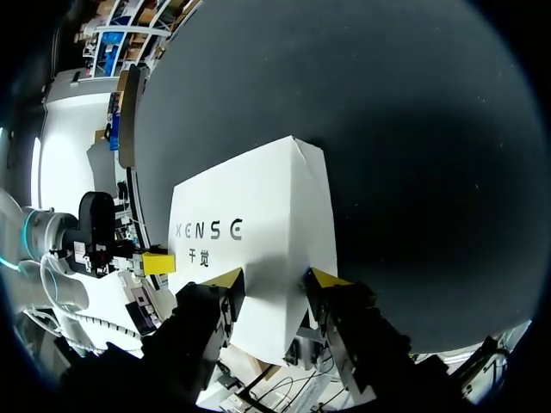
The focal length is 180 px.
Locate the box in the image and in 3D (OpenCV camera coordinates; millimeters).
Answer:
[257,224], at (-13, 12, 120)

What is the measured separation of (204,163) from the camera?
0.773 ft

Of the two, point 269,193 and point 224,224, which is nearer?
point 269,193

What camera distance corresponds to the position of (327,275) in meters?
0.10

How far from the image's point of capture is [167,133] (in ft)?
1.04

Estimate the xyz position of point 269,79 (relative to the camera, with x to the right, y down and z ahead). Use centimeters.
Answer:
(-0.8, -12.8, 14.9)

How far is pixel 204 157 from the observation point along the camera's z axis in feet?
0.77

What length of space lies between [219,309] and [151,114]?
0.58 meters

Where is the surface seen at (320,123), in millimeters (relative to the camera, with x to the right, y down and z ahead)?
(34, -66, 131)

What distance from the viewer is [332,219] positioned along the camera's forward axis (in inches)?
5.26

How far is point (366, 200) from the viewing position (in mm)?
121

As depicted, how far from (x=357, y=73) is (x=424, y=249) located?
14.1cm

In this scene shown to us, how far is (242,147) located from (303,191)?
0.10m

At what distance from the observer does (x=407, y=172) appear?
0.323 ft

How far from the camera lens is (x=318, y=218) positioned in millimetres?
123

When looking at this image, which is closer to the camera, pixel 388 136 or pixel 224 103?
pixel 388 136

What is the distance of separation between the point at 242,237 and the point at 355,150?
104 mm

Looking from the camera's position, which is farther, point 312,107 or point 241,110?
point 241,110
